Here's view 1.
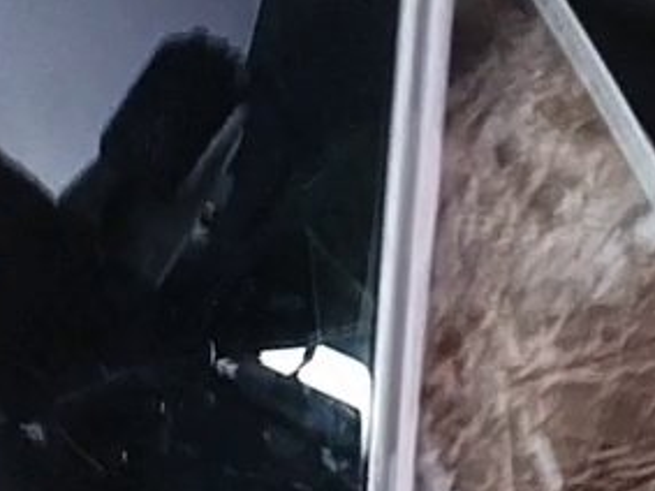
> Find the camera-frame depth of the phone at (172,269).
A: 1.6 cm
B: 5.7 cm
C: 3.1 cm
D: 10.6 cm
D
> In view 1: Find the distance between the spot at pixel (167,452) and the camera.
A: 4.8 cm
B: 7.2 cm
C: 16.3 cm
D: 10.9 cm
D
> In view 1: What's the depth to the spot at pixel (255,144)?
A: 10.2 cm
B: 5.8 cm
A
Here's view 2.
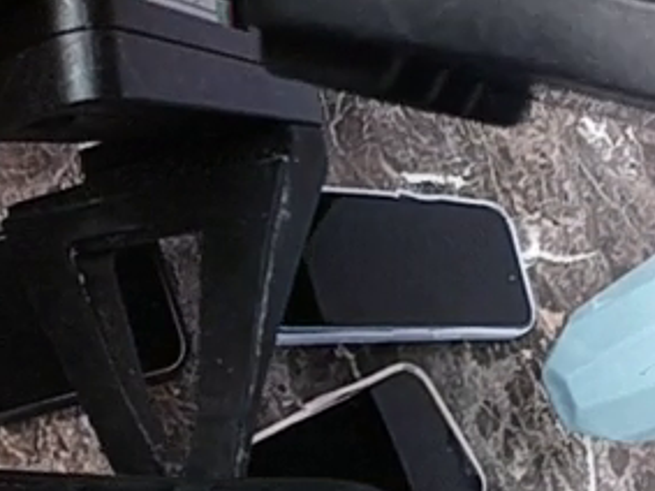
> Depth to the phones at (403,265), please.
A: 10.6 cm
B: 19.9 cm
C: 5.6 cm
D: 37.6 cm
D
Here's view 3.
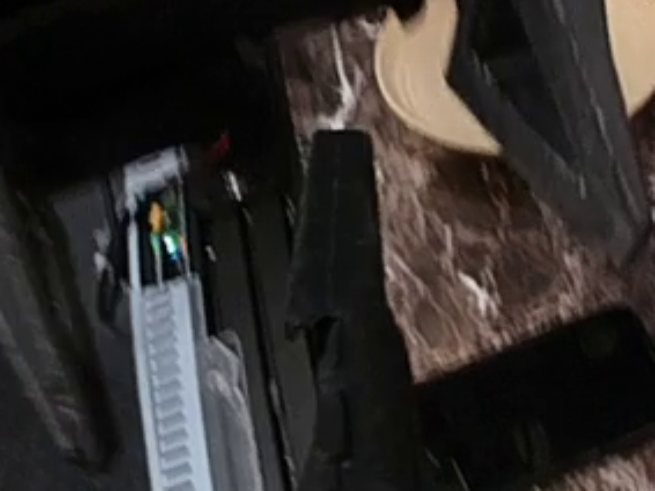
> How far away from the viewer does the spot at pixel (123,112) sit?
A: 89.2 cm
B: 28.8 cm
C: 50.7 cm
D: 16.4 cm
D
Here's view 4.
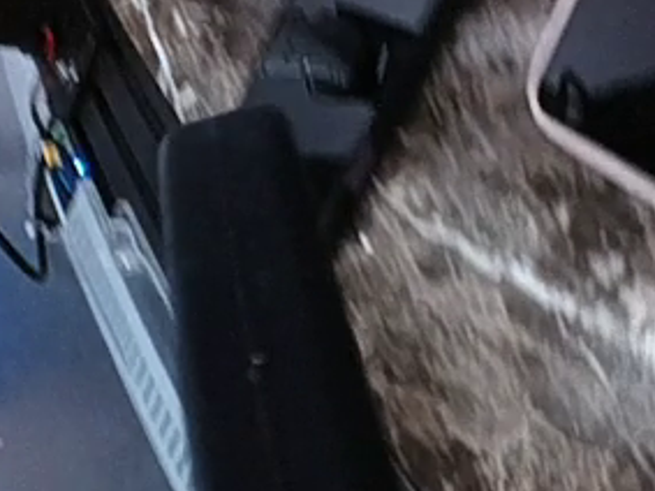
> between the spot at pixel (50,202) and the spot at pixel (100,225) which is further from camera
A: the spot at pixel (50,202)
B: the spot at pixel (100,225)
A
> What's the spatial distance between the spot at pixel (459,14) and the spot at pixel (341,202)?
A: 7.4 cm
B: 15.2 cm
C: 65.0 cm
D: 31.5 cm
A
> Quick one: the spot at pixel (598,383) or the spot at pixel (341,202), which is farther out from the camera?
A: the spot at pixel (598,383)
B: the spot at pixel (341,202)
B
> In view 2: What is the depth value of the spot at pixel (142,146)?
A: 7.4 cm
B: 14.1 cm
B
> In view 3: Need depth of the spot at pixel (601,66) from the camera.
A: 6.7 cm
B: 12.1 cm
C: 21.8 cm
B
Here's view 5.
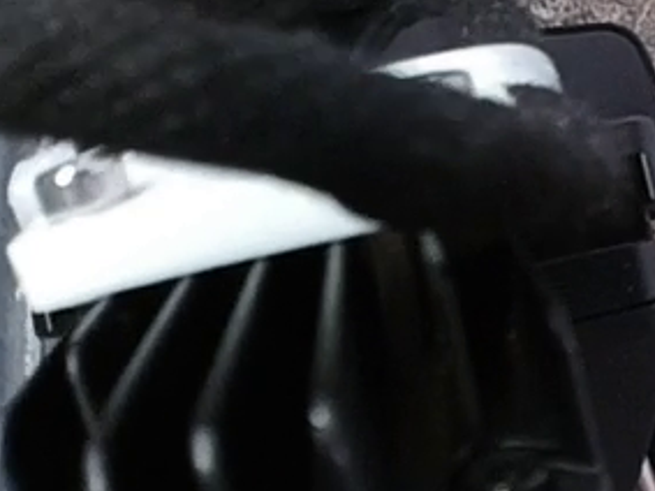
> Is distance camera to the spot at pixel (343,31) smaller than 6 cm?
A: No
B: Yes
A
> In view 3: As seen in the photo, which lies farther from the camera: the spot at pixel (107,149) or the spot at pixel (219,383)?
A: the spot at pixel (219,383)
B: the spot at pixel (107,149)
A
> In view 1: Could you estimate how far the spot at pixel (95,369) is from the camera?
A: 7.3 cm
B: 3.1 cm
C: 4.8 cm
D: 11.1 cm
D
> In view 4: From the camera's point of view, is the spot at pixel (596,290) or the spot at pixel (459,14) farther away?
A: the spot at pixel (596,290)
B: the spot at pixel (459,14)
B
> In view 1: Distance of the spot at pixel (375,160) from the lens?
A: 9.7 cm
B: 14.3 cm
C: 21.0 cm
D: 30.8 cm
A
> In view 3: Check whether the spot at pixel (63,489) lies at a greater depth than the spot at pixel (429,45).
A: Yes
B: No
B
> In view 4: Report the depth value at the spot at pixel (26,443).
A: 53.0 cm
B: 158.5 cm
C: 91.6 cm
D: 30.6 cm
A
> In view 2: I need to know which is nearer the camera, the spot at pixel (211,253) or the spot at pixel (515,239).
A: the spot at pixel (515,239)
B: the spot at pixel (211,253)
B
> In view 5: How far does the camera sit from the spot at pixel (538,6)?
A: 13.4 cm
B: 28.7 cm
B
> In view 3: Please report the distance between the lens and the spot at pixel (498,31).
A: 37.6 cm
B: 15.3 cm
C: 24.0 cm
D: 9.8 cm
B
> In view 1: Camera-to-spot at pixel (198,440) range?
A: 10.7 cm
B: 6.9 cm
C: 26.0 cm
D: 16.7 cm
A
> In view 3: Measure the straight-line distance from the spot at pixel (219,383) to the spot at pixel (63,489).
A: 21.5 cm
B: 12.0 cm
B
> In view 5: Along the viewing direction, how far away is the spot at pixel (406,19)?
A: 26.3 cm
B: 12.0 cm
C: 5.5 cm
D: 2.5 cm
B
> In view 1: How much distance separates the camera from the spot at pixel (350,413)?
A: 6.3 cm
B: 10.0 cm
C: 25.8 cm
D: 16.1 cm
B
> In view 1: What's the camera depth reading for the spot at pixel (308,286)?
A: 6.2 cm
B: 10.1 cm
B
